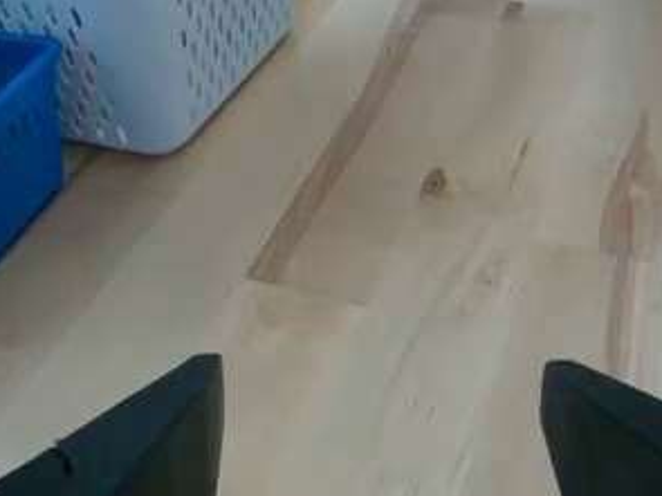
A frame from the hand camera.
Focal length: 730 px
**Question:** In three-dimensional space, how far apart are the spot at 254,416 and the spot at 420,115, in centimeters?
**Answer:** That's roughly 15.7 cm.

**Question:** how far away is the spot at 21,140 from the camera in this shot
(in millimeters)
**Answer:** Somewhere near 247 mm.

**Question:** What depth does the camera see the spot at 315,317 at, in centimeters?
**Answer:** Its depth is about 23.0 cm.

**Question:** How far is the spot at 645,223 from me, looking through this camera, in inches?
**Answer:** Close to 9.9 in.

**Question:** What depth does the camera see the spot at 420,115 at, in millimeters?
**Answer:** I'd say 307 mm.

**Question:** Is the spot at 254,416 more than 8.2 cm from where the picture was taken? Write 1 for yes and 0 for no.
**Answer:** 1

